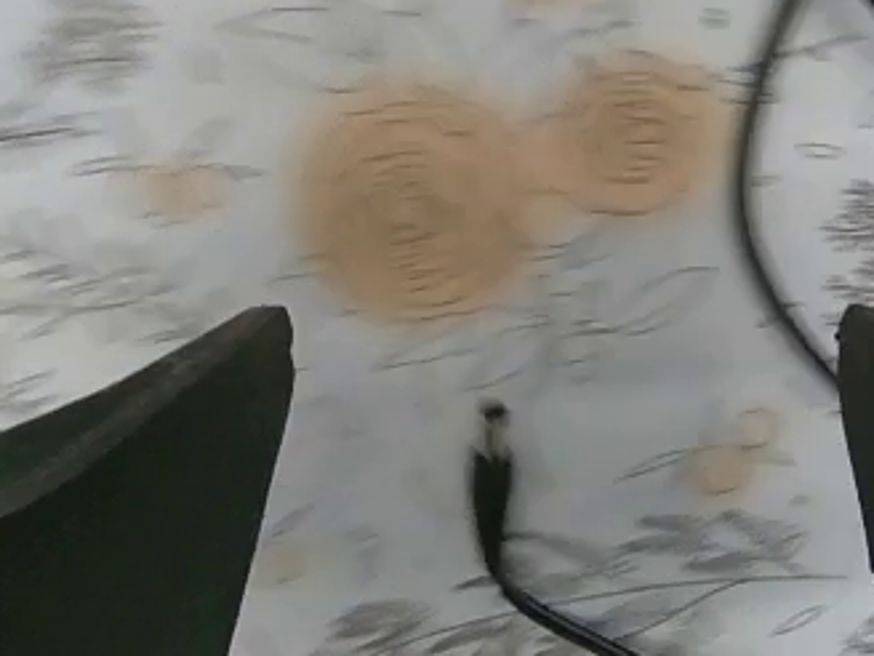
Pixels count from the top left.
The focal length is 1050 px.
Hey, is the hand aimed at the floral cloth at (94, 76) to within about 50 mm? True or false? False
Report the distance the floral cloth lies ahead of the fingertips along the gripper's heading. 52 mm
